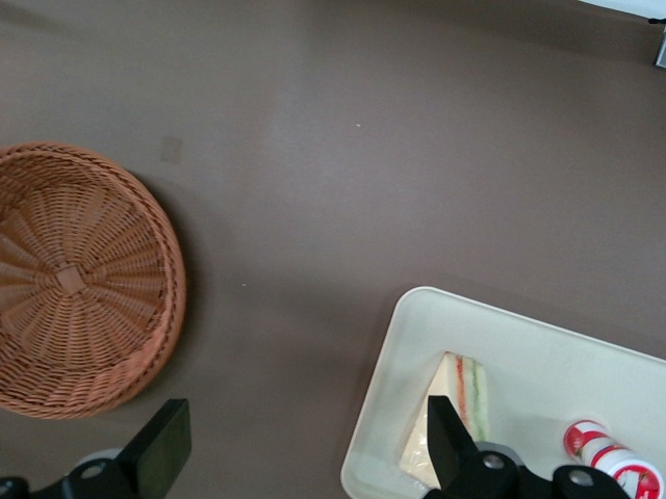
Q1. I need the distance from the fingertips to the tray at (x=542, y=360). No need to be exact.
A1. around 386 mm

